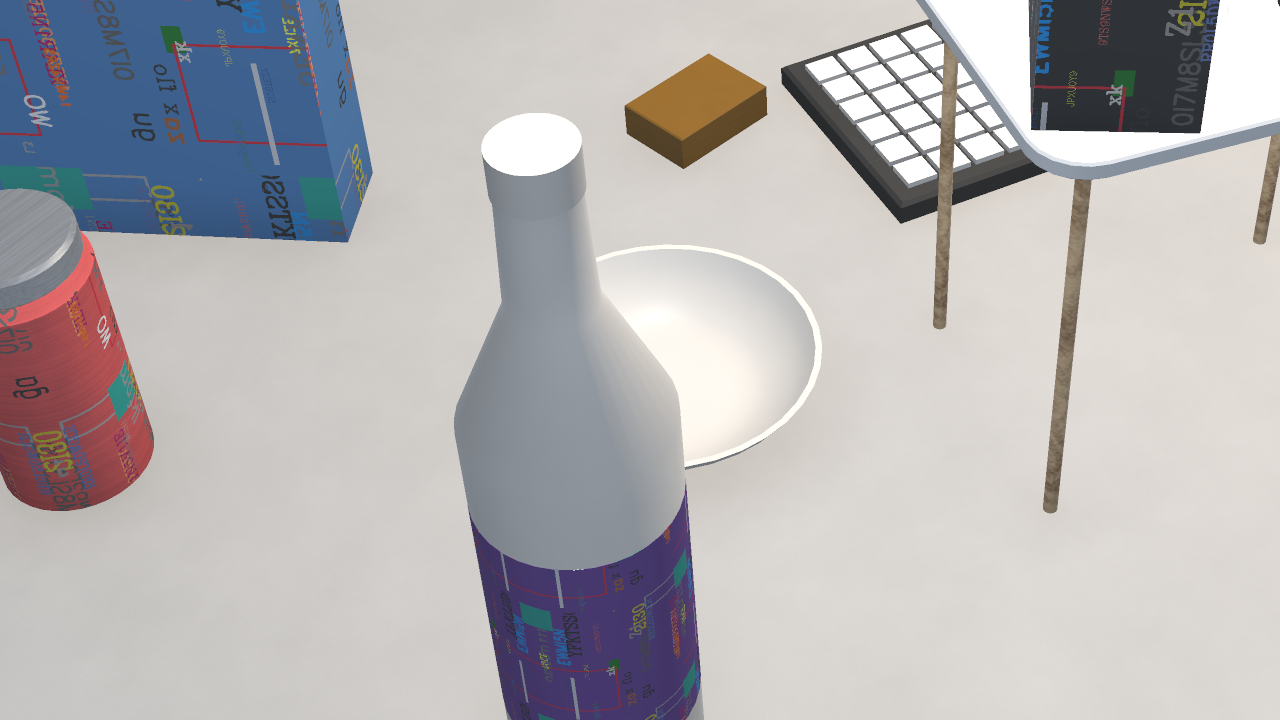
Measured from the camera, the bottle near (573, 463) is 68 centimeters away.
The depth of the box near (696, 110) is 110 centimeters.
The distance of the box near (696, 110) from the bottle near (573, 463) is about 45 centimeters.
The range from the camera to the point at (45, 326) is 87 centimeters.
Depth-wise, the point at (731, 507) exceeds the point at (539, 642) by 18 centimeters.
From where the picture was taken, the point at (50, 408) is about 90 centimeters away.
From where the picture was taken, the point at (1163, 67) is about 75 centimeters away.
From where the picture was taken, the point at (812, 113) is about 111 centimeters away.
